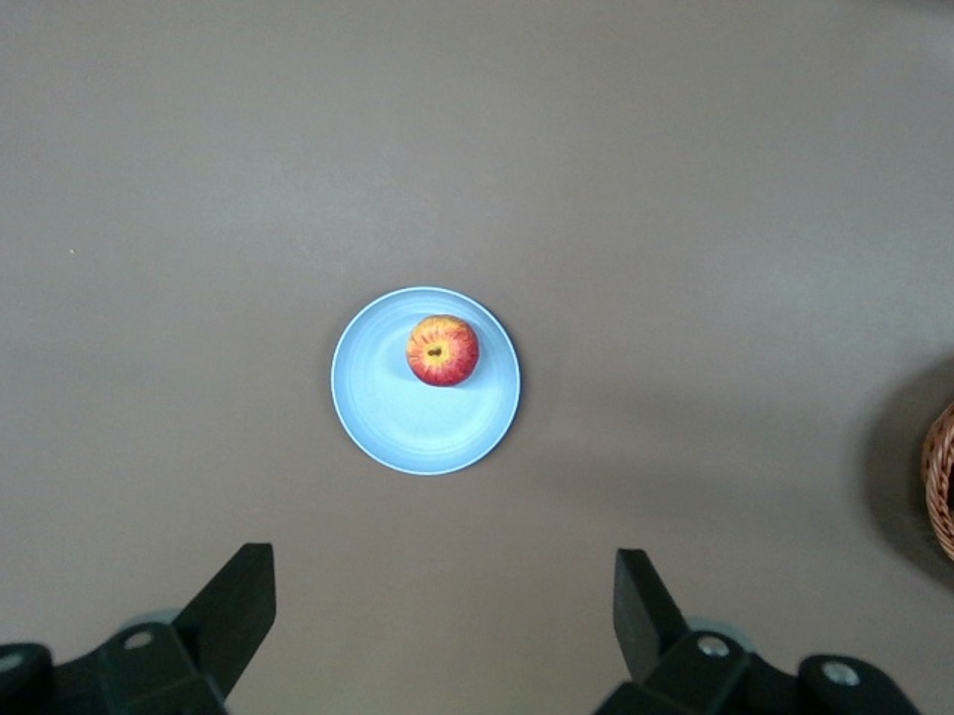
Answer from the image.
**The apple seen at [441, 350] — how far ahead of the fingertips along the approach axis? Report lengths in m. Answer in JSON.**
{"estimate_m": 0.404}

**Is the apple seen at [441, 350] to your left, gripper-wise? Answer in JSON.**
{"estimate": true}

